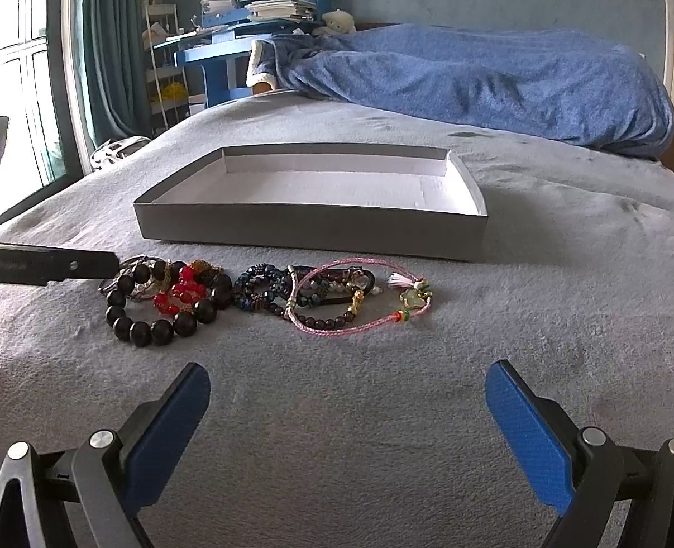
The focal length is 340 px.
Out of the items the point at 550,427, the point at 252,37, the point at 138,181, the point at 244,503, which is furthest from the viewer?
the point at 252,37

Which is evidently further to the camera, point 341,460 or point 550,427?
point 341,460

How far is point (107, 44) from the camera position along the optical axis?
1.306 metres

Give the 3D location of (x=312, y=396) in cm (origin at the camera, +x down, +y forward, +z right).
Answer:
(5.7, 15.2, -1.1)

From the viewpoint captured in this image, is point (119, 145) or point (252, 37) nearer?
point (252, 37)

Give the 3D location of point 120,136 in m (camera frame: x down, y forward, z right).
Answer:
(-0.811, 1.622, -1.285)

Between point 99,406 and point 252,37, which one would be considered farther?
point 252,37

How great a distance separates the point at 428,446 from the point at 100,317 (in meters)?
0.218

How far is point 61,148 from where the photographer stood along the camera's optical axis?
151.3 centimetres

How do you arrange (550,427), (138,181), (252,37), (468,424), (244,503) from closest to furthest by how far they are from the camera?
(550,427) < (244,503) < (468,424) < (138,181) < (252,37)

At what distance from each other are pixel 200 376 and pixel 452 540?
0.347 feet

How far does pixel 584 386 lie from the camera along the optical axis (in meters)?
0.142

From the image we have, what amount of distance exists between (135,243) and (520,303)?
32.6cm

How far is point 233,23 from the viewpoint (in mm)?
1502

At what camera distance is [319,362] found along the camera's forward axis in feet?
0.558

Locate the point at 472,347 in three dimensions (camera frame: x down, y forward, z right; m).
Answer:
(0.040, 0.174, 0.074)

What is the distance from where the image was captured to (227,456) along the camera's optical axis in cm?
12.4

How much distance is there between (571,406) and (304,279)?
0.556 ft

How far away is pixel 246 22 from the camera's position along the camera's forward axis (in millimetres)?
1465

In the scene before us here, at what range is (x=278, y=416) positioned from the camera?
14.2cm

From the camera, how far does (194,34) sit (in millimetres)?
1244

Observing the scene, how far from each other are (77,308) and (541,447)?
0.282 metres

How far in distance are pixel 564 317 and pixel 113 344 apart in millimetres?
287
